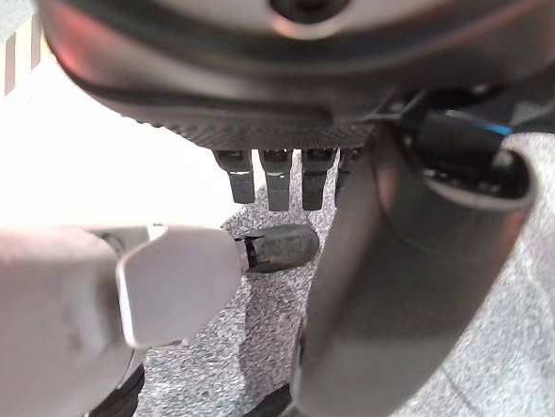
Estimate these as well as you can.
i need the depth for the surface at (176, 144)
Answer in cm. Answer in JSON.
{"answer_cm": 48.8}
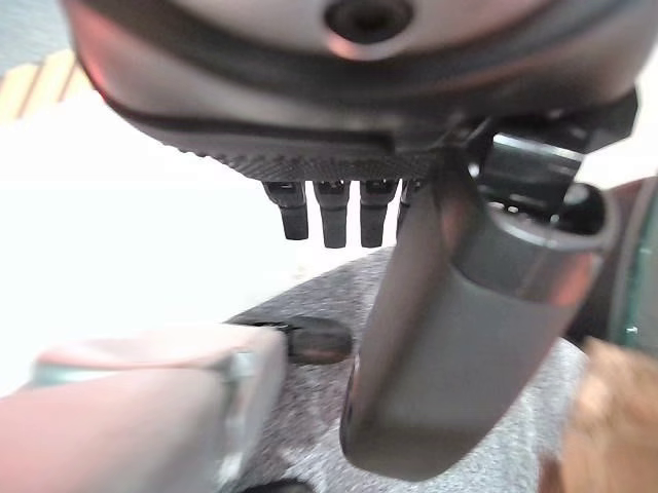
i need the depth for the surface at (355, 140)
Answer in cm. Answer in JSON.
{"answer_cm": 5.8}
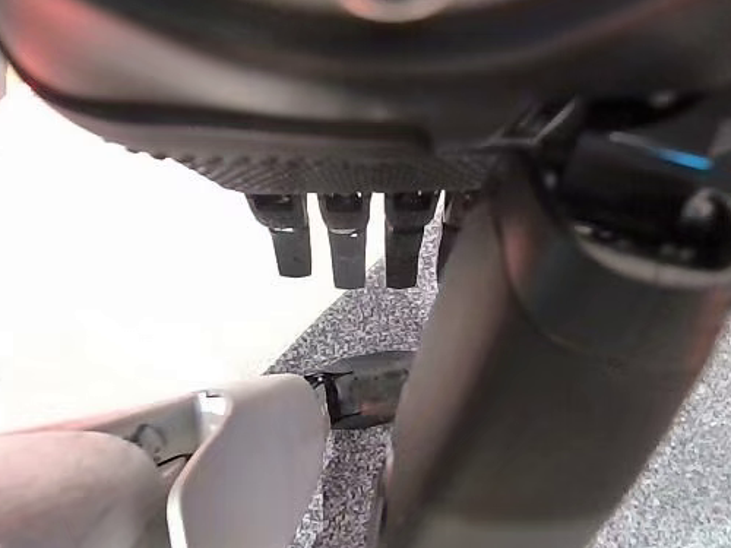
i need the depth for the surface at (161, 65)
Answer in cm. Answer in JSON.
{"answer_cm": 5.2}
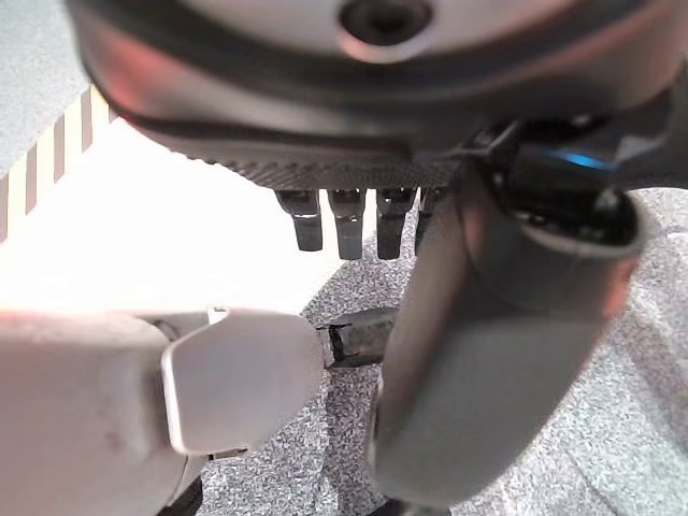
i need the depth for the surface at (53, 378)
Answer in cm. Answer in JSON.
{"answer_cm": 6.6}
